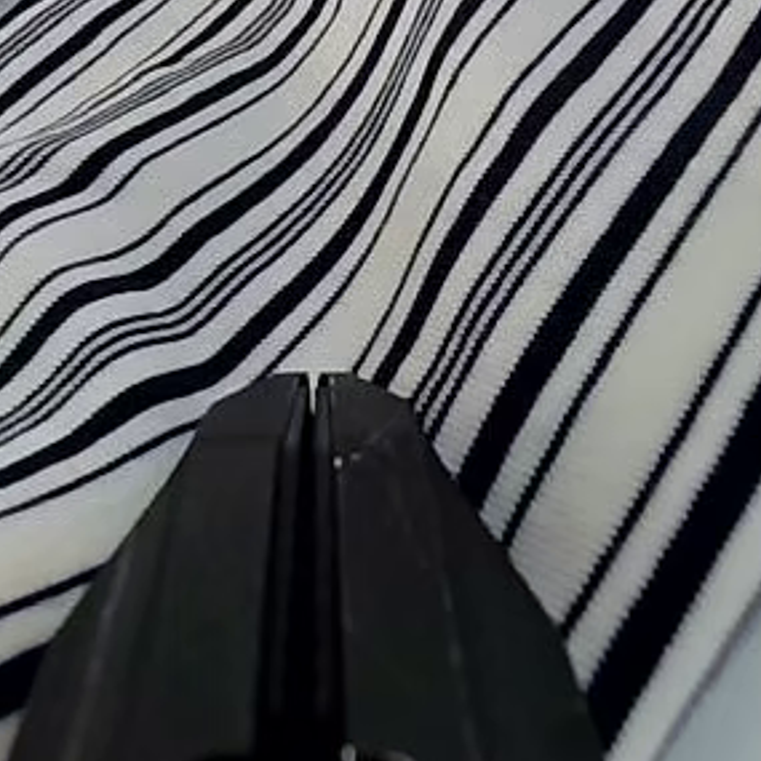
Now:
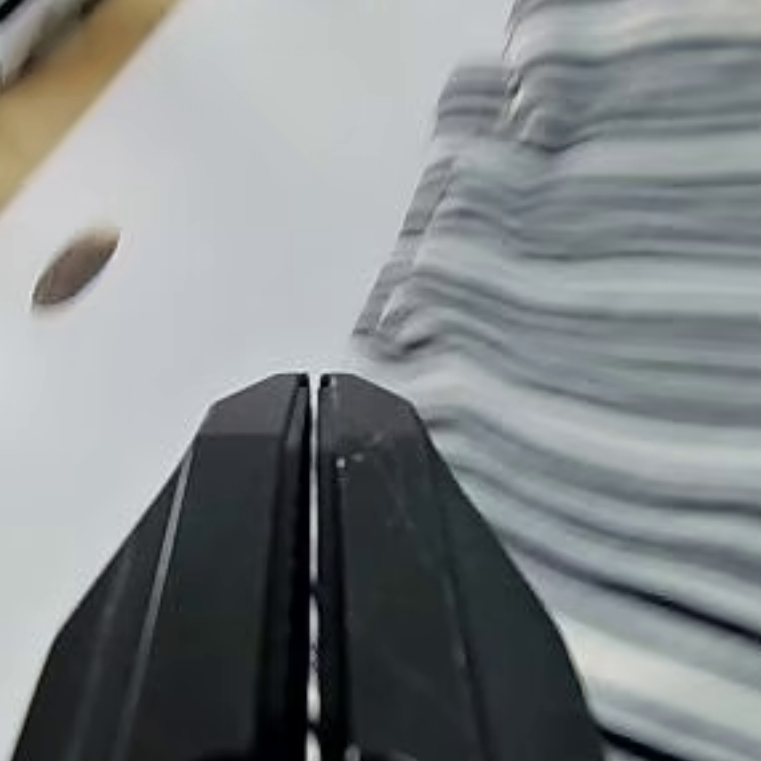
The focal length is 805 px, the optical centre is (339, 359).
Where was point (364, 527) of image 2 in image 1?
on the gripper
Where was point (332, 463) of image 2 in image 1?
on the gripper
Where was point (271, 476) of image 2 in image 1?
on the gripper
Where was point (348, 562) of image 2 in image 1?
on the gripper
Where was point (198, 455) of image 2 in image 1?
on the gripper
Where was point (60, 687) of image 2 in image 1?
on the gripper
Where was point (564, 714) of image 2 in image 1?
on the gripper
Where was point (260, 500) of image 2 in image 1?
on the gripper
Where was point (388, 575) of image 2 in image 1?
on the gripper
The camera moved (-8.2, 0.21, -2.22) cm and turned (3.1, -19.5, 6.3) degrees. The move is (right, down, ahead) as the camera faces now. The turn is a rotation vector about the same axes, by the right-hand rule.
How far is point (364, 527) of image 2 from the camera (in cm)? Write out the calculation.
Same point in image 1: it moves with the camera, so can't triangulate
Depth by eye: about 6.7 cm
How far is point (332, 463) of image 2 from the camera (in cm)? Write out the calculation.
Same point in image 1: it moves with the camera, so can't triangulate
Depth by eye: about 7.5 cm
